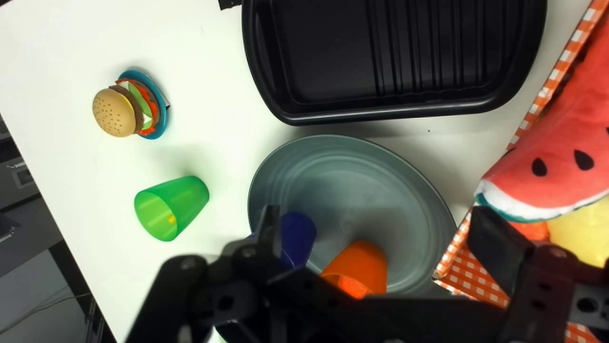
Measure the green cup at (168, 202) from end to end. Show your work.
Actual size: about 10.0 cm
Opposite edges: (144, 227), (195, 176)
Size in the image = sqrt((195 - 144)^2 + (227 - 176)^2) = 72 px
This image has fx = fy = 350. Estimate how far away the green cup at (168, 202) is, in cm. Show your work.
Depth = focal length * actual size / size in the image = 350 * 10.0 / 72 = 48.6 cm
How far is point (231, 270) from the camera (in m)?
0.11
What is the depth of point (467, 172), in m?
0.34
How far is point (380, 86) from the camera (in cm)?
34.4
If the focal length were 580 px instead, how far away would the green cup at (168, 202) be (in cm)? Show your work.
Depth = focal length * actual size / size in the image = 580 * 10.0 / 72 = 80.6 cm
